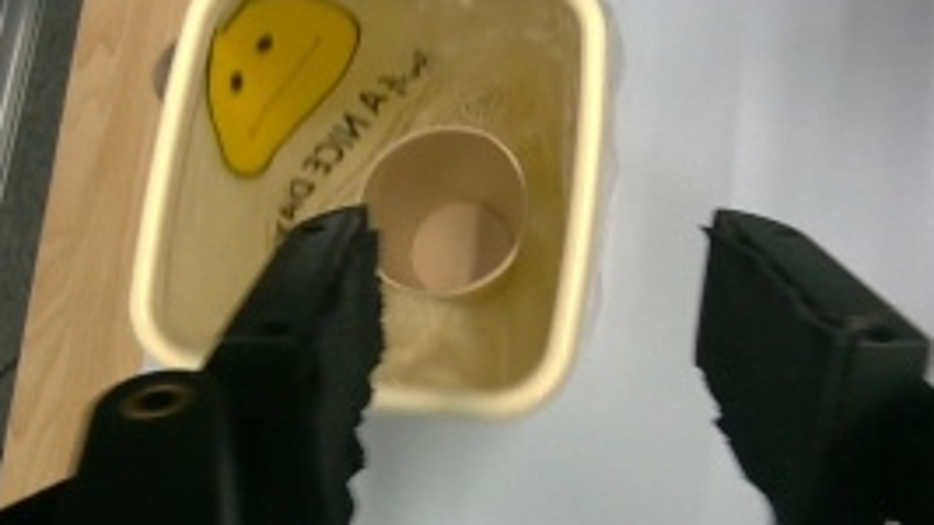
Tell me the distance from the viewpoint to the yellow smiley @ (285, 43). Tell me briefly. The yellow smiley @ (285, 43) is at a depth of 0.320 meters.
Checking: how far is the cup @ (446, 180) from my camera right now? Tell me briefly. The cup @ (446, 180) sits 0.364 meters from the camera.
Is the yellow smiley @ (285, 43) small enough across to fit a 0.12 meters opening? yep
